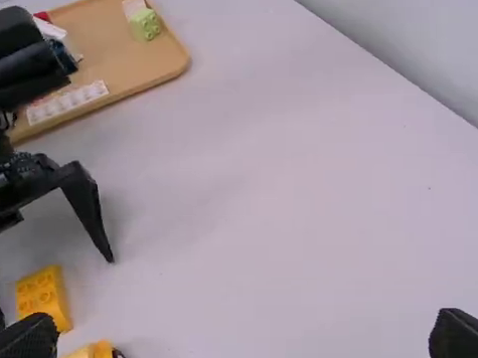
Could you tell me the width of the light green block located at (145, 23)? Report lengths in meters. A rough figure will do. About 0.04 meters across.
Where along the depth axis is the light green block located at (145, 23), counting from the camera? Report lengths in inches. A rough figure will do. Depth: 21 inches.
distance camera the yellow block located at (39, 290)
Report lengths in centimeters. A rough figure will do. Looks like 31 centimeters.
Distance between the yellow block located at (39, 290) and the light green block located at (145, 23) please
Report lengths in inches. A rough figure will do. ~15 inches
